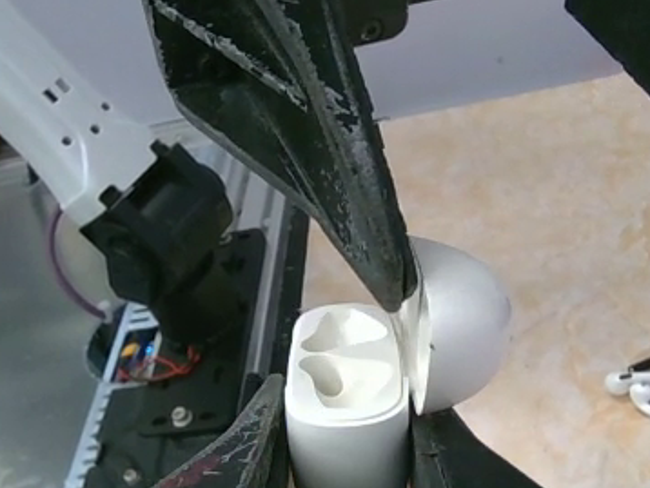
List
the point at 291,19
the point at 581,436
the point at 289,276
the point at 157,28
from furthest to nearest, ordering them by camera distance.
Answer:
the point at 289,276
the point at 581,436
the point at 157,28
the point at 291,19

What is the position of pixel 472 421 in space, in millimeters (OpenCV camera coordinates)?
(93, 112, 435)

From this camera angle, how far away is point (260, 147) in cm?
15.2

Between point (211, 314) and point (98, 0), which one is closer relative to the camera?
point (211, 314)

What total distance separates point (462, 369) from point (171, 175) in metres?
0.379

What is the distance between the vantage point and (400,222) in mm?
117

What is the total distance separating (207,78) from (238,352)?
384mm

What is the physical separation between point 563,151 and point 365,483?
1.750 feet

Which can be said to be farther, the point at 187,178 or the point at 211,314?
the point at 211,314

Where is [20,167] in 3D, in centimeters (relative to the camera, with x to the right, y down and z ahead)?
(-34.0, -8.4, 83.2)

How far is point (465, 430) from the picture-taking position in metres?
0.111

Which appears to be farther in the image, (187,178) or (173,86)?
(187,178)

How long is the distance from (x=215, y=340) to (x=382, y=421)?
43.8cm

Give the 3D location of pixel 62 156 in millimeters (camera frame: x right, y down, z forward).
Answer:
(-153, -50, 434)

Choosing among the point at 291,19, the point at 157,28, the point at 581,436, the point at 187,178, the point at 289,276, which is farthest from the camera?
the point at 289,276

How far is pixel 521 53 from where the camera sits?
0.713 meters

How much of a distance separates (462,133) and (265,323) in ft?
0.839

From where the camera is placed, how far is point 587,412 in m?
0.415

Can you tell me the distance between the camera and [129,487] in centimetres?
46.7

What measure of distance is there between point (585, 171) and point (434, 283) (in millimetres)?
497

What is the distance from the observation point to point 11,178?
2.696ft

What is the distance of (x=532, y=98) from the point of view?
659 millimetres

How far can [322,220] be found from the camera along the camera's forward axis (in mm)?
136
